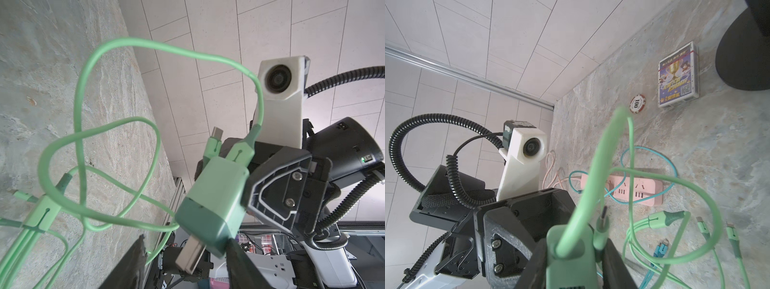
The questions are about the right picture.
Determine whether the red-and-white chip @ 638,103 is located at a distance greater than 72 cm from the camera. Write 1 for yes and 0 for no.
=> 0
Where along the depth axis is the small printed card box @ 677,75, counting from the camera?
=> 29.4 cm
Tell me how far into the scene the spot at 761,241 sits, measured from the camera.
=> 18.6 cm
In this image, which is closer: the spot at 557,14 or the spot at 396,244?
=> The spot at 557,14
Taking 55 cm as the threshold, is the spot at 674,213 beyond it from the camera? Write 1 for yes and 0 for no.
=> 0
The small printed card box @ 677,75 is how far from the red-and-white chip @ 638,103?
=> 9.7 cm
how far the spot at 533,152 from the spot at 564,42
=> 44.4 cm
